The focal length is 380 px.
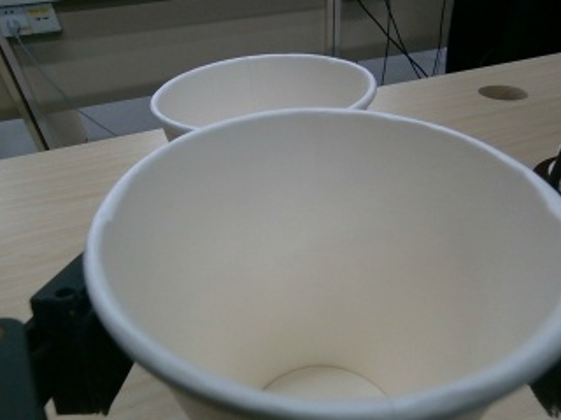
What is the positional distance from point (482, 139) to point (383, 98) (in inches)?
5.03

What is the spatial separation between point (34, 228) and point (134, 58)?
4.426ft

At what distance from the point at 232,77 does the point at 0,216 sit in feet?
0.744

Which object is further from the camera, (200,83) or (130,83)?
(130,83)

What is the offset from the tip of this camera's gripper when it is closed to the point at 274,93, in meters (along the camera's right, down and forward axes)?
(-0.012, -0.064, 0.071)

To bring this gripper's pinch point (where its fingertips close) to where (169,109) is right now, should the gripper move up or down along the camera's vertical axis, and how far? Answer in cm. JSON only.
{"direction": "up", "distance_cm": 4.9}

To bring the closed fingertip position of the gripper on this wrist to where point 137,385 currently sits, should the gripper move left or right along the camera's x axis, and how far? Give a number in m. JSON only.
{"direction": "left", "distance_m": 0.072}

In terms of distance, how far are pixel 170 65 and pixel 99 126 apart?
535mm

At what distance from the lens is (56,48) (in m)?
1.335

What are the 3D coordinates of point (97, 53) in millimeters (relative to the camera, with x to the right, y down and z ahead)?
(-671, -575, 1382)

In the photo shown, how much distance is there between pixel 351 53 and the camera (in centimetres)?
165.4

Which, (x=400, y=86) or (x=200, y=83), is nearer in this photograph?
(x=200, y=83)

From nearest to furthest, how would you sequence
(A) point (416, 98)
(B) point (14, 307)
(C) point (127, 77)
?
(B) point (14, 307) < (A) point (416, 98) < (C) point (127, 77)

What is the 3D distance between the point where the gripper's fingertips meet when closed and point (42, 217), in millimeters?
249

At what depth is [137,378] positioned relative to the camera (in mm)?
170

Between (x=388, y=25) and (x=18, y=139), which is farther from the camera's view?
(x=18, y=139)

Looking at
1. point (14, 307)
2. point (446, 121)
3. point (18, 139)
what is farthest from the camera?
point (18, 139)

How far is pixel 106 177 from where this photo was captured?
32.2cm

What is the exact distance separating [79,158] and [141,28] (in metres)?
1.234

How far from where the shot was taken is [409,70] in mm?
1808

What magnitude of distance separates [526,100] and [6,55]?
1540 millimetres

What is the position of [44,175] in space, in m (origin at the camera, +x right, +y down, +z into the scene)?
(-0.209, -0.030, 0.334)

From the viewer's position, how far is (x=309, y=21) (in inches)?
60.29

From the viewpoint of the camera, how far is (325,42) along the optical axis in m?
1.599

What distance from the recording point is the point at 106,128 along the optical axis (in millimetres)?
1778

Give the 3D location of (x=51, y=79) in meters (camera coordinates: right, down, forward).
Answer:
(-0.837, -0.478, 1.377)

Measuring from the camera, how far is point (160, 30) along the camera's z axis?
1.400 meters
